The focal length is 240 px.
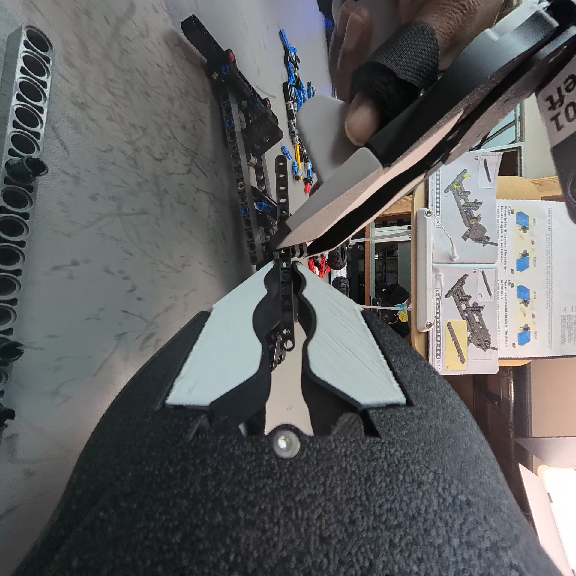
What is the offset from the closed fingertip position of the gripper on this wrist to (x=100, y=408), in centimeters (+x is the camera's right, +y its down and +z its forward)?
(-7.2, 6.1, -6.0)

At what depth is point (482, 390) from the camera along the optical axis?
12.650 feet

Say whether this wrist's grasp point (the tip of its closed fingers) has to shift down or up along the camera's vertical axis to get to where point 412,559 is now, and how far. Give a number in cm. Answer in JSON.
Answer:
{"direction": "down", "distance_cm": 5.7}

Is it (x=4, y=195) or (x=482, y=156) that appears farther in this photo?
(x=482, y=156)

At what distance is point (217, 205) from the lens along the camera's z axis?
6.16 inches

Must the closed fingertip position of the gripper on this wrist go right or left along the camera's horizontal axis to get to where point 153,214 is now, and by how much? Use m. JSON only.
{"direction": "left", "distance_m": 0.063}

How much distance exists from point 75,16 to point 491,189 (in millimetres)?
561

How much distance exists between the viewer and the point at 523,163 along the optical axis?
10.115 feet

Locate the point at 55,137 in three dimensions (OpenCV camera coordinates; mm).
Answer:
(-77, -50, 80)

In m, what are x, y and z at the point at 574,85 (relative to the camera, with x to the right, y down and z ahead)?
(0.135, -0.095, 0.114)

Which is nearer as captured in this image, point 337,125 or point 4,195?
point 4,195

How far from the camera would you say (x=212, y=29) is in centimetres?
15.2

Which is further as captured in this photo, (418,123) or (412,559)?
(418,123)

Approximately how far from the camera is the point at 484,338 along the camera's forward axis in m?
0.426

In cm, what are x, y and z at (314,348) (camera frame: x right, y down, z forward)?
(0.9, 2.0, 7.9)

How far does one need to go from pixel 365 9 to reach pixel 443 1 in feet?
0.128

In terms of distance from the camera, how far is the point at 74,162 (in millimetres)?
85

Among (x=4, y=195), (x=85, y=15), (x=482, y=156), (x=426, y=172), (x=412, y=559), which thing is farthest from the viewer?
(x=482, y=156)

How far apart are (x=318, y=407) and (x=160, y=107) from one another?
0.150 m

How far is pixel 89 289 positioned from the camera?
0.089 metres

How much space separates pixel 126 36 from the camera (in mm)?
102

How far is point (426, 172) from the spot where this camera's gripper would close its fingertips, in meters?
0.111

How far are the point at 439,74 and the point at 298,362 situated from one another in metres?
0.271

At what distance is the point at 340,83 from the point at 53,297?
179 millimetres

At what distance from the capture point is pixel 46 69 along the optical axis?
7.3 cm

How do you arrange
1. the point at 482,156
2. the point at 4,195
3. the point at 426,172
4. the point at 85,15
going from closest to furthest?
1. the point at 4,195
2. the point at 85,15
3. the point at 426,172
4. the point at 482,156

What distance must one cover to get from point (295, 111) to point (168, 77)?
0.183 meters
